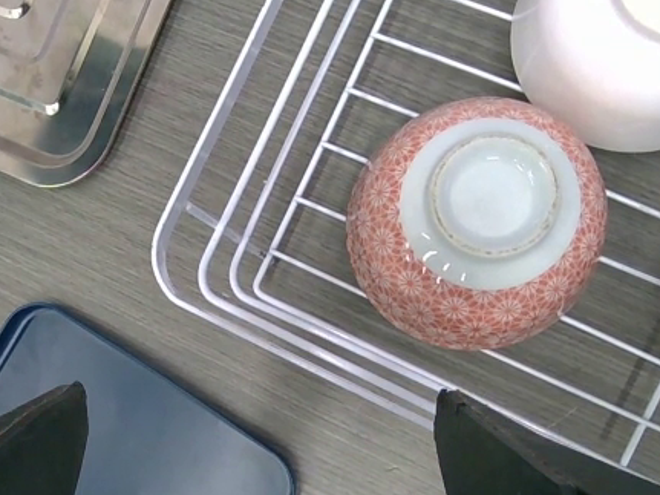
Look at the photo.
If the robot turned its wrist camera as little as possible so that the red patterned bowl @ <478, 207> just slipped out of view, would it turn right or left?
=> left
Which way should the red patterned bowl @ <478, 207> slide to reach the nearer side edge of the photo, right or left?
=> right
